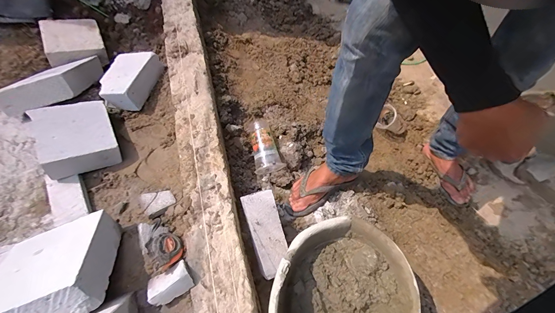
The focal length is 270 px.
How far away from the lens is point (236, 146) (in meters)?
0.814

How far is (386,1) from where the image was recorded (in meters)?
0.361

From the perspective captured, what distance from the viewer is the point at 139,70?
2.581ft

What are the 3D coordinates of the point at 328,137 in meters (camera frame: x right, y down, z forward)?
(0.120, -0.046, 0.631)

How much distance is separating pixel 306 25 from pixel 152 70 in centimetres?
86.7

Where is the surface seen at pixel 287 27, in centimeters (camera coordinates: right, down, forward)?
(5.1, -63.4, 131.6)

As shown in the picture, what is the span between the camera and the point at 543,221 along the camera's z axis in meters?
0.823

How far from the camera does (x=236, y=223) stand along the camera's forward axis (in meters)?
0.595

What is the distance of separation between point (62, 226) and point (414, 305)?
0.698 metres

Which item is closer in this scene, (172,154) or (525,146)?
(525,146)

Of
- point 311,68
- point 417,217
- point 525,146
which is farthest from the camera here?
point 311,68

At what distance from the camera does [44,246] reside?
1.689ft

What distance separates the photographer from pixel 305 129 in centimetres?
86.4

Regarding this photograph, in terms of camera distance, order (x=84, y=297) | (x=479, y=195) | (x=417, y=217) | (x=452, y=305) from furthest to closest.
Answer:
(x=479, y=195) → (x=417, y=217) → (x=452, y=305) → (x=84, y=297)

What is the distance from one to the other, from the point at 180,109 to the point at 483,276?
93.1cm

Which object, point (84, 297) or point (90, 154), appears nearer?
point (84, 297)

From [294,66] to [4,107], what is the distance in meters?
0.896

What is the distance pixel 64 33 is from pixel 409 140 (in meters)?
1.319

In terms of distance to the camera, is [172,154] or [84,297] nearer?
[84,297]

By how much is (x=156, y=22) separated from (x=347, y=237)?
4.045 ft

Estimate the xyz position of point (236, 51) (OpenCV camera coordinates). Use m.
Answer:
(-0.161, -0.409, 1.047)

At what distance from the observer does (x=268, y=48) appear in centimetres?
111.9

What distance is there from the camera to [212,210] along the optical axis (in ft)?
1.988
